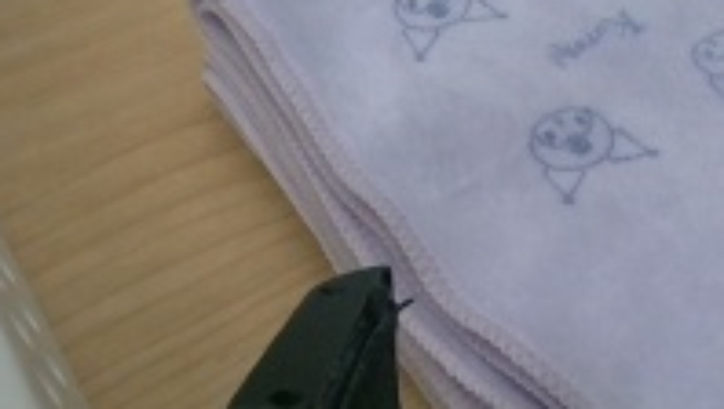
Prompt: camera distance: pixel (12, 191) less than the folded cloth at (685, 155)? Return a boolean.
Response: False

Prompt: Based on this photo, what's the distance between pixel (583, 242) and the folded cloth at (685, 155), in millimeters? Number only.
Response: 37

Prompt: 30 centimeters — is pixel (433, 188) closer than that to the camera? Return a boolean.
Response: True

